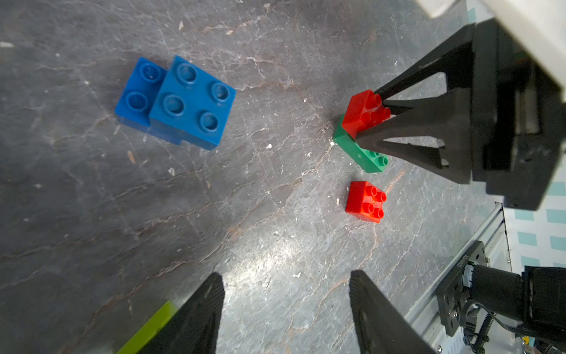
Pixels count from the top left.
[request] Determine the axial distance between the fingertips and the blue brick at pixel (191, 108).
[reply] roughly 3.7 cm
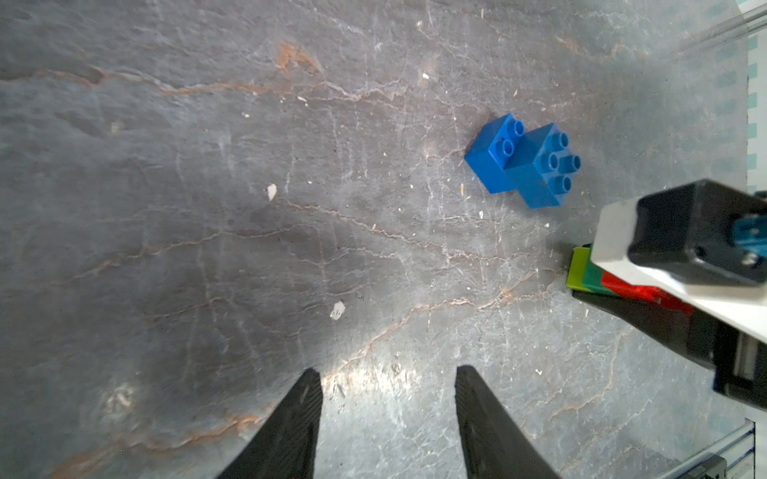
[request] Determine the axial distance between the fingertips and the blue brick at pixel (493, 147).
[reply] roughly 9.6 cm
